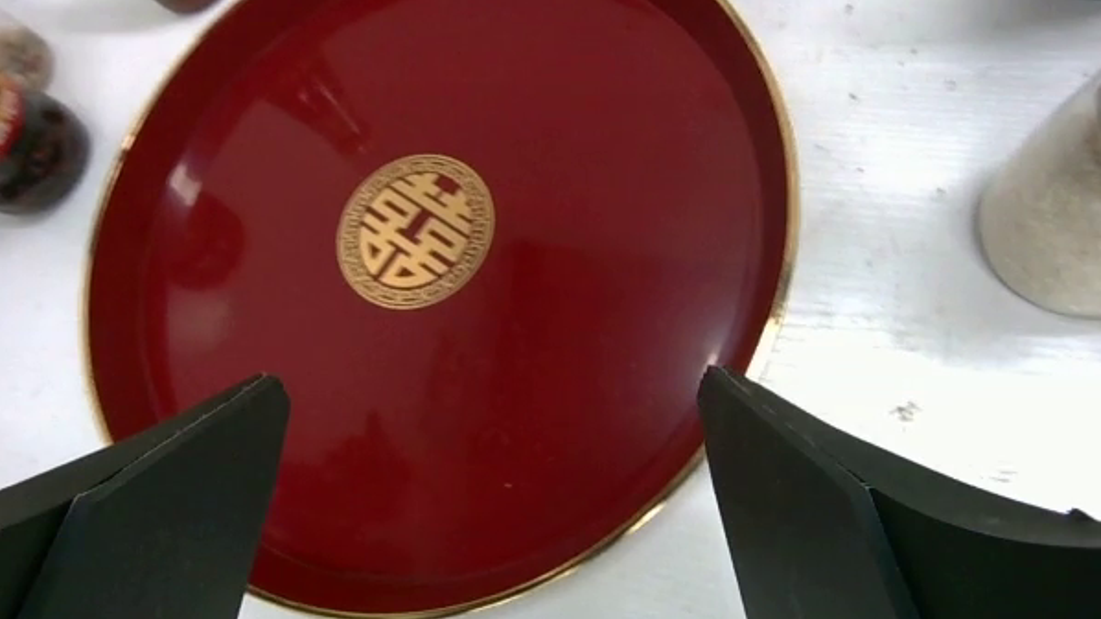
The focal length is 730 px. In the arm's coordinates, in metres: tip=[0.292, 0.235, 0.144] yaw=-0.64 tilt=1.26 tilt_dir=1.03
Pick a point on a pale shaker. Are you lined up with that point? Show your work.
Pale shaker: pixel (1046, 205)
Where the gripper would land if lowered vertically: (602, 465)
Gap right in the picture ≈ 0.140 m
Gap up in the picture ≈ 0.060 m
Picture right, in the arm's axes = (cos(yaw), sin(yaw)) = (cos(-0.64), sin(-0.64)) = (0.802, -0.597)
Picture up, in the arm's axes = (-sin(yaw), cos(yaw)) = (0.597, 0.802)
Move = gap right * picture right + gap up * picture up = 0.140 * (0.802, -0.597) + 0.060 * (0.597, 0.802) = (0.148, -0.035) m
Goal = tip + move = (0.292, 0.235) + (0.148, -0.035) = (0.440, 0.200) m
Distance to move = sqrt(0.148^2 + (-0.035)^2) = 0.152 m
Lined up (within 0.02 m)? 0.152 >= 0.02, so no
